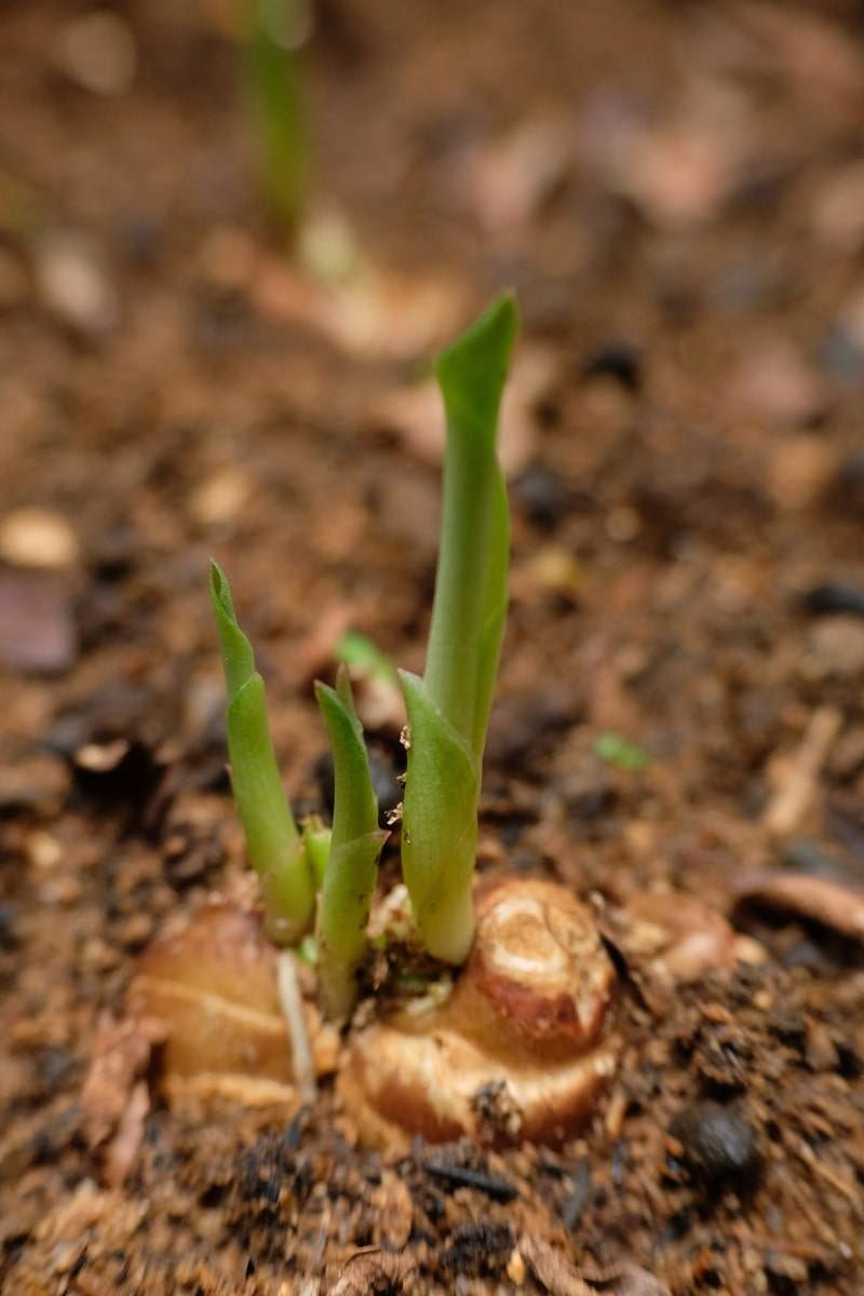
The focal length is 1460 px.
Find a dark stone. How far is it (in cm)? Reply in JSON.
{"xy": [718, 1143], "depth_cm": 16.6}
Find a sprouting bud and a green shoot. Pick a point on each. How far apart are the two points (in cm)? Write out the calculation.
Sprouting bud: at (496, 1031), depth ≈ 17.1 cm
Green shoot: at (457, 643), depth ≈ 15.8 cm
Difference across the image ≈ 4.6 cm
Depth difference = 17.1 - 15.8 = 1.3 cm
Distance = √(difference across the image² + depth difference²) = √(4.6² + 1.3²) = 4.8 cm
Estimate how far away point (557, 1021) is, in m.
0.170
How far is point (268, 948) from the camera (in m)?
0.183
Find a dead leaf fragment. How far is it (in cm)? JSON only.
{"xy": [118, 1091], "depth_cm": 17.9}
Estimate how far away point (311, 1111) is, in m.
0.175
